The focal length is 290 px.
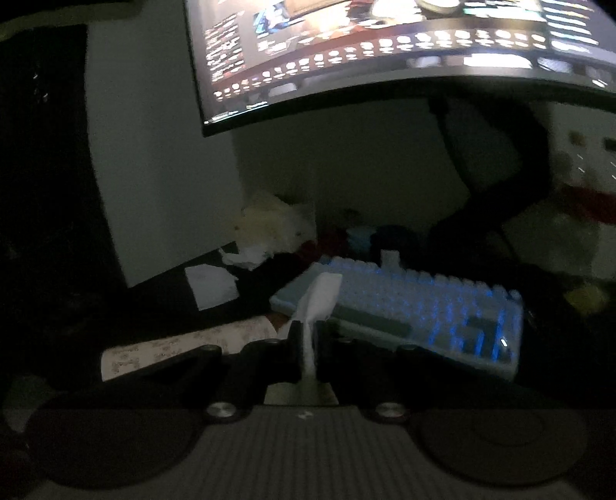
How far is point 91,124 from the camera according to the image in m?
0.79

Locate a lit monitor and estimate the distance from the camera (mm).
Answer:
(385, 50), 202 mm

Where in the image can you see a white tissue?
[320, 296]

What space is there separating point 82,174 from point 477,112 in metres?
1.32

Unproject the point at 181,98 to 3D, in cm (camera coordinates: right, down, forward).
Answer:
(-41.3, -53.4, 74.2)

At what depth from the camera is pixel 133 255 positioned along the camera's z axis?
40.43 inches

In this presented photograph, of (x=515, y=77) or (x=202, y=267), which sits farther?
(x=202, y=267)

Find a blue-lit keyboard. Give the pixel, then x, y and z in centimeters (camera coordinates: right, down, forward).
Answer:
(424,308), at (12.7, 4.9, 30.2)

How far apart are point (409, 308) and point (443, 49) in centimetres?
26.8

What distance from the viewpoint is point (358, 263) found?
411 millimetres

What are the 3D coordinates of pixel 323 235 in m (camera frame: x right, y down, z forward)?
(0.024, -0.054, 0.530)

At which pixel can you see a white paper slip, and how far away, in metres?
[212,287], 0.422 metres

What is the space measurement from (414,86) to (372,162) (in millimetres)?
319

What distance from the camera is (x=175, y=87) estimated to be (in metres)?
0.74

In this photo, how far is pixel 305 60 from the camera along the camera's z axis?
252mm

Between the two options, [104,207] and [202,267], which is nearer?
[202,267]

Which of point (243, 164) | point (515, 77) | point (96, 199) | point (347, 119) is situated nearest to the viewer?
point (515, 77)

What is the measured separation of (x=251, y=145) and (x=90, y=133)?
0.76 meters

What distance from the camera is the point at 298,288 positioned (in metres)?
0.39

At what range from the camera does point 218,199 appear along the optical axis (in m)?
0.82

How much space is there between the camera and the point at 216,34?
290 mm
